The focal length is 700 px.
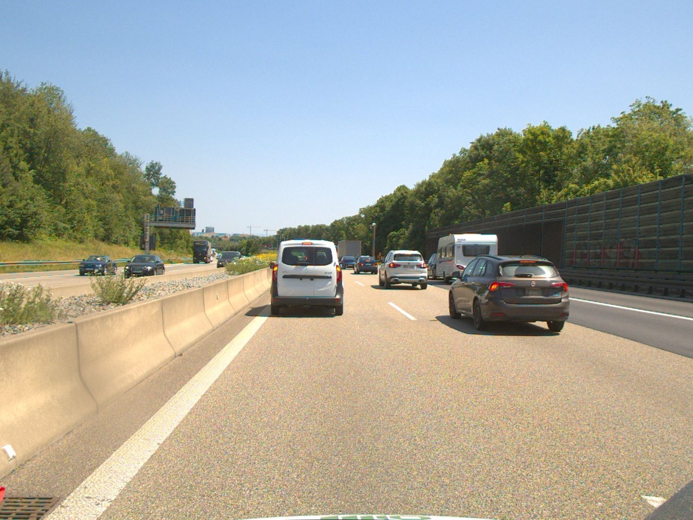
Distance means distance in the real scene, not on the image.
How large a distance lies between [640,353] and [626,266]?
2633cm

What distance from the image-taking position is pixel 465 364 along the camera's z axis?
951cm

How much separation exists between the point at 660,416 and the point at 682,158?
4842cm

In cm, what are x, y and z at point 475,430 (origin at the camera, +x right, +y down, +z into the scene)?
(111, 139, 604)

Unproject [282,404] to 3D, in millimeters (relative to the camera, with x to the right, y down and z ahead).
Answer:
(-634, 1356, 6894)

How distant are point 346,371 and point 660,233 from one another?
27.4m

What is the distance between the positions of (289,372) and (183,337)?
2655mm

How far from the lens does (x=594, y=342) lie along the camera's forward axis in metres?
12.1

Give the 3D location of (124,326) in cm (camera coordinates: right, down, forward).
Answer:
(-254, 72, 795)

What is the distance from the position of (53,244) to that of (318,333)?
68633mm

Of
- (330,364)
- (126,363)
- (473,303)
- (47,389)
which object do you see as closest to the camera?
(47,389)

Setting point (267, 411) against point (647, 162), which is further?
point (647, 162)

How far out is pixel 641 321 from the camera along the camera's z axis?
52.0 feet

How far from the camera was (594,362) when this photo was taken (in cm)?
983

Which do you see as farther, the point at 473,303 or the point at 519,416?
the point at 473,303

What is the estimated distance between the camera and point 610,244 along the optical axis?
3737 cm

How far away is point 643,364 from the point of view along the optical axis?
9.74 m

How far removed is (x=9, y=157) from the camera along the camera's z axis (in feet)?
247

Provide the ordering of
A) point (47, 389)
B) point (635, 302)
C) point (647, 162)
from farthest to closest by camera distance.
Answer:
1. point (647, 162)
2. point (635, 302)
3. point (47, 389)

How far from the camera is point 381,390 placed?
24.8ft

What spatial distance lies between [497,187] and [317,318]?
55223 mm

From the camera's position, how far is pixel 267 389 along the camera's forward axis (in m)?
7.65

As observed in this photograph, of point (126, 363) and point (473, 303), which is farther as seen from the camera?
point (473, 303)
